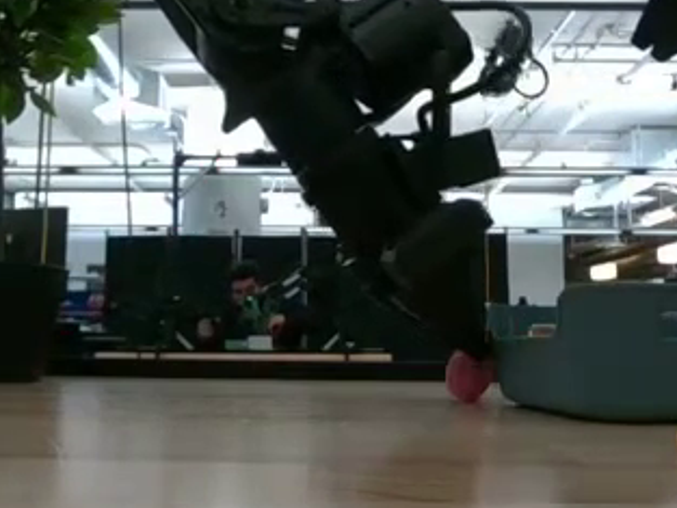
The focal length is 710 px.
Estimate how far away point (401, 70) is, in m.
0.417
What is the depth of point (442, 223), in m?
0.350
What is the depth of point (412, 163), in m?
0.414
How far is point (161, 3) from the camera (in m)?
0.434
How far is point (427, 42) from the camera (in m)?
0.418
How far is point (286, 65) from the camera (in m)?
0.412
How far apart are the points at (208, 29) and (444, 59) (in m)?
0.143
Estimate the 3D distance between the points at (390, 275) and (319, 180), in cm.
9.1
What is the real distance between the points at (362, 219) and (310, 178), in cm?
4.0
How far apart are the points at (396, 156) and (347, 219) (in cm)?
4.7
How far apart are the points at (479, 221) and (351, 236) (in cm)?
9.3
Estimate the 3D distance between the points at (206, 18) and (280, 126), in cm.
7.3
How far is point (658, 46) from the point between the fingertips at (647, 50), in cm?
1.9
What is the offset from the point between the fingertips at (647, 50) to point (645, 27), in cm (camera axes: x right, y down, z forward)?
-1.2, -0.8, -2.3
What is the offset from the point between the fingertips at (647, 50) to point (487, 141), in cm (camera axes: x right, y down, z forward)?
-11.8, 6.8, -4.5
